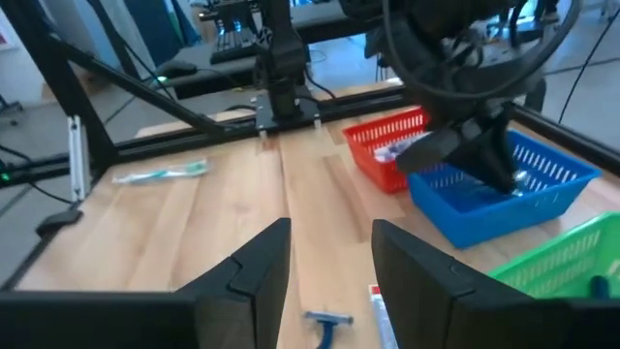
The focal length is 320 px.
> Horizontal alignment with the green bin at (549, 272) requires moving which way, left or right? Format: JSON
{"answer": "right"}
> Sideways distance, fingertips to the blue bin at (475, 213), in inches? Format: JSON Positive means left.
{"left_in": -5.5}
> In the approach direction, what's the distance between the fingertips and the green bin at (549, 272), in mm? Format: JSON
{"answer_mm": 107}
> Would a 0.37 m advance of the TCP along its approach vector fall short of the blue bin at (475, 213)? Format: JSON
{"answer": false}
